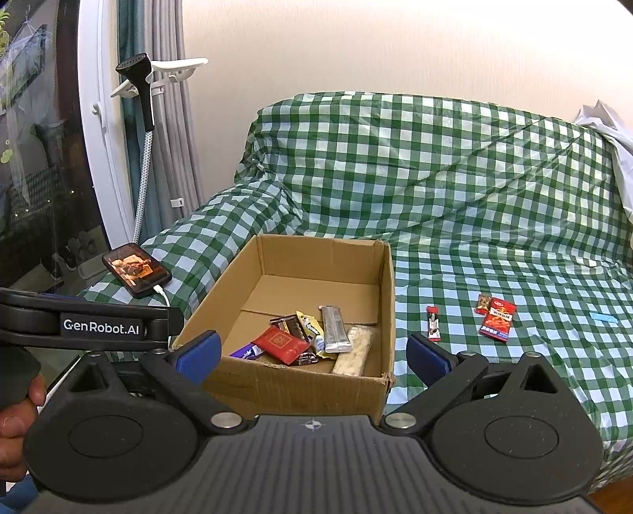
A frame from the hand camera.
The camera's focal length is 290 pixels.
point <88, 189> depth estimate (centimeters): 92.3
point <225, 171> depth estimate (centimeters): 113.9
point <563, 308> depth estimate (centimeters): 51.5
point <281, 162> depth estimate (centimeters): 86.2
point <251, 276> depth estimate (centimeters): 60.6
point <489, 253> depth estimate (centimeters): 73.3
